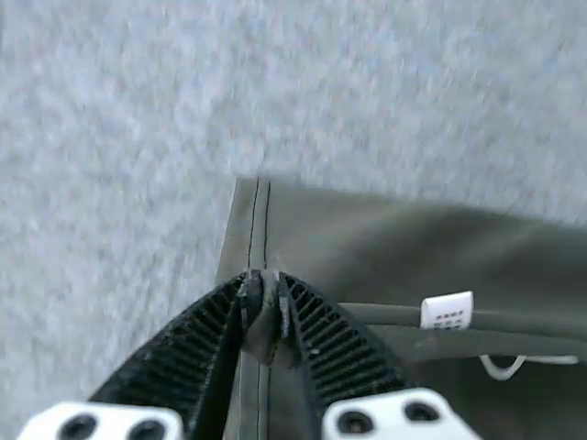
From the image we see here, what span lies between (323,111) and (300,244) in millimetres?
82

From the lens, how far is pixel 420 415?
0.248ft

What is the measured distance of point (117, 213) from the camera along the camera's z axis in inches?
9.31

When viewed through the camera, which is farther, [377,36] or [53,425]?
[377,36]

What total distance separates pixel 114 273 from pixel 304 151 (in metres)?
0.128

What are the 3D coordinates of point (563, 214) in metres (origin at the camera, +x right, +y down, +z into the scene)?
(0.165, -0.001, 0.247)

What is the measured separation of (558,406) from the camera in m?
0.223

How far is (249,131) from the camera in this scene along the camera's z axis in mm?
244

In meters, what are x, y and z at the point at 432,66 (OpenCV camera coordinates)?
(0.090, -0.090, 0.253)

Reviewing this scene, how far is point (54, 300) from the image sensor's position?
232 millimetres

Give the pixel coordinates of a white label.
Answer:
(446, 310)

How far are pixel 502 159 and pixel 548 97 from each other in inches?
1.94

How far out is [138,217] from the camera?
0.237 meters

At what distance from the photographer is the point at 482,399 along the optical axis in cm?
22.2

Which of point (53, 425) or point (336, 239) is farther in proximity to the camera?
point (336, 239)

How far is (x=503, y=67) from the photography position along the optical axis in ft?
0.837

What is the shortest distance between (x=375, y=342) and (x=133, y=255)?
176mm
